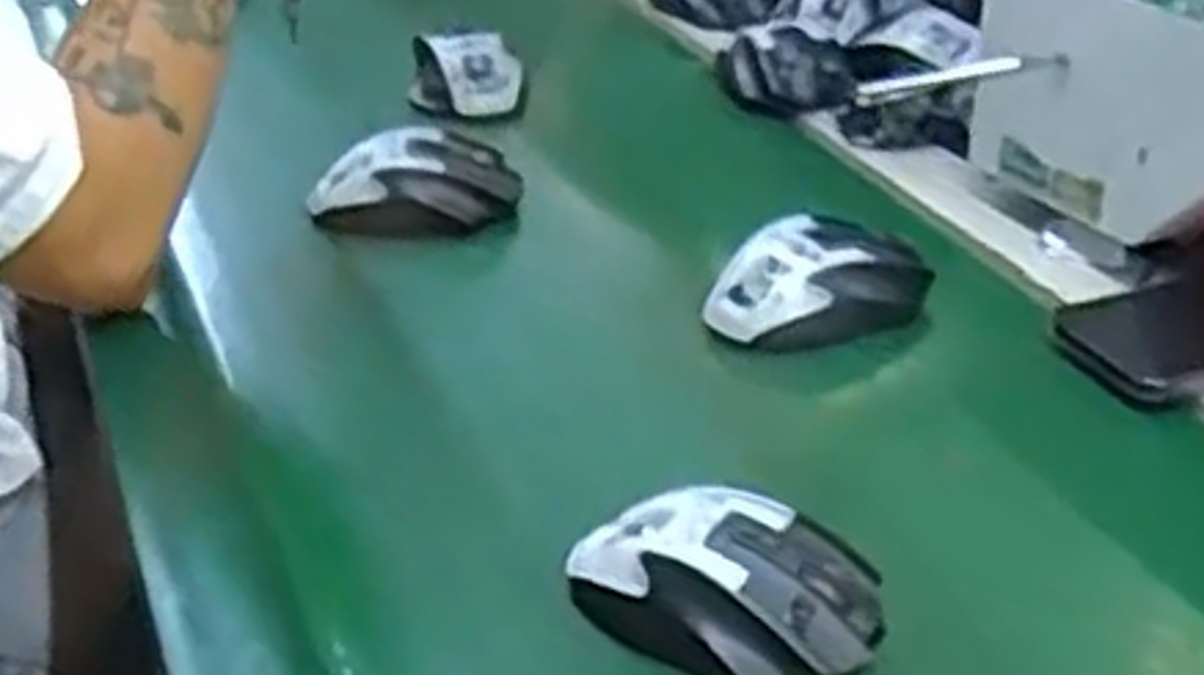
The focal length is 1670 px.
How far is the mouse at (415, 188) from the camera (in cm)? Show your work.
Endpoints: (310, 190), (523, 190)
Actual span ≈ 12.0 cm
Span in the image = 523 - 310 = 213 px
Depth = focal length × actual span / span in the image = 1670 × 12.0 / 213 = 94.1 cm
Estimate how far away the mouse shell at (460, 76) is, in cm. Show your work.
Endpoints: (412, 79), (527, 79)
Actual span ≈ 7.5 cm
Span in the image = 527 - 412 = 115 px
Depth = focal length × actual span / span in the image = 1670 × 7.5 / 115 = 108.9 cm
